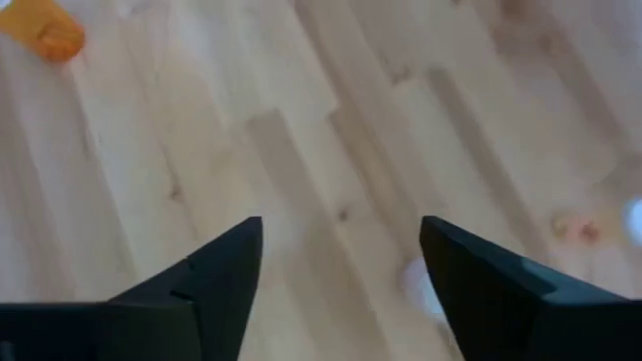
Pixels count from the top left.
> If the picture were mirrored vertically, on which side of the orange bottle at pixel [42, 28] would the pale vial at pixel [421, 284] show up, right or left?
Right.
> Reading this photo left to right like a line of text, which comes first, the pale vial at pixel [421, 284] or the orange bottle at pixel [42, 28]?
The orange bottle.
